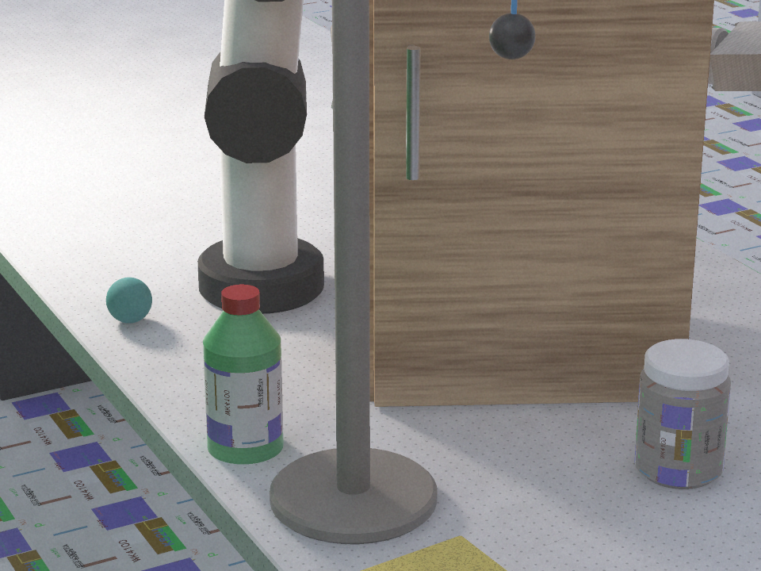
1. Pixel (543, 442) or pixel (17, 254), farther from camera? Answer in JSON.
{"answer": "pixel (17, 254)"}
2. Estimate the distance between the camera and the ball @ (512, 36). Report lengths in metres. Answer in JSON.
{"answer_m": 1.23}
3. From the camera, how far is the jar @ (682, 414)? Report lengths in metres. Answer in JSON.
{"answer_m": 1.43}
